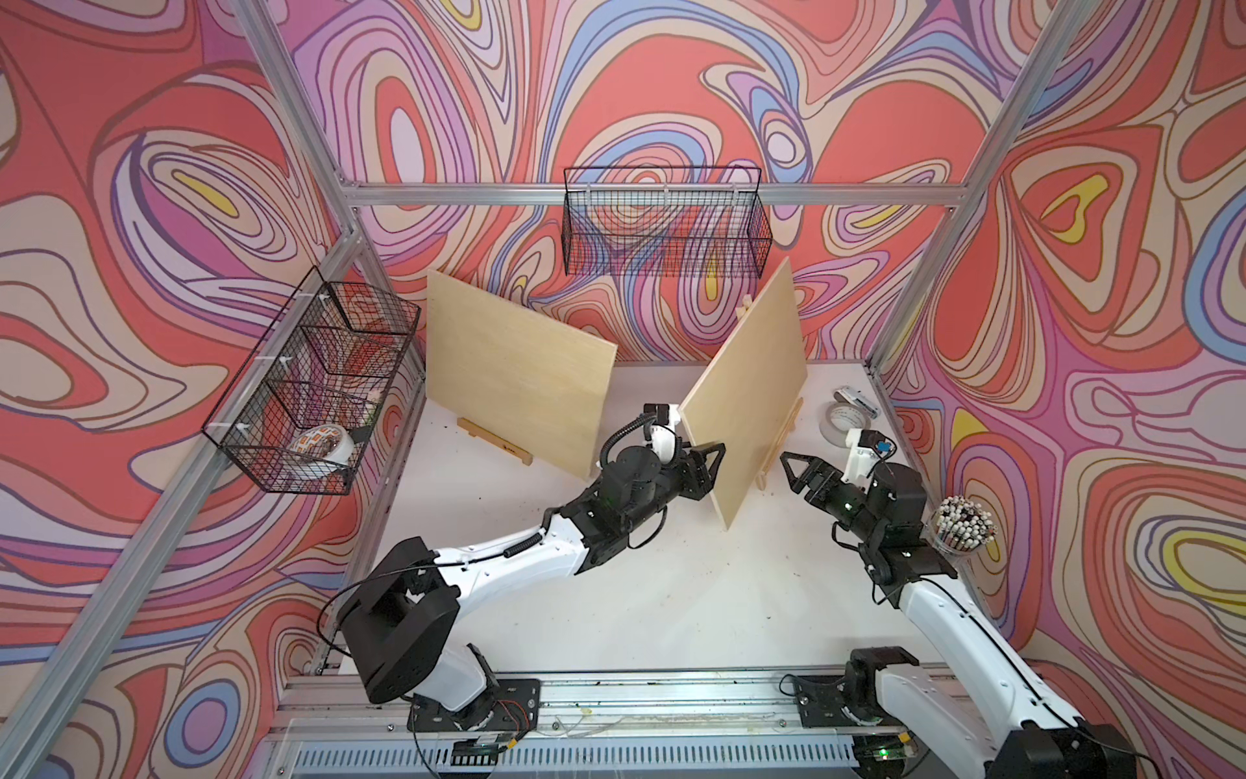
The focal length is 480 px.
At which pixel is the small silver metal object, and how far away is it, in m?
(855, 397), 1.122 m
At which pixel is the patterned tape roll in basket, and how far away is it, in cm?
(335, 444), 72.7 cm
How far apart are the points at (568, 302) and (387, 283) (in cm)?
39.7
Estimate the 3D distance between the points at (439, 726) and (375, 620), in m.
0.398
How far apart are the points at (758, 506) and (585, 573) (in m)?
0.500
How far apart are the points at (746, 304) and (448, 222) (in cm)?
62.3
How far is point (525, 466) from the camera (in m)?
1.030
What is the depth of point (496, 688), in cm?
65.8
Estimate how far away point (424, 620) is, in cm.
42.1
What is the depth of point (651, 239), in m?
1.016
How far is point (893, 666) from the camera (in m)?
0.647
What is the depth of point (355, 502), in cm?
98.2
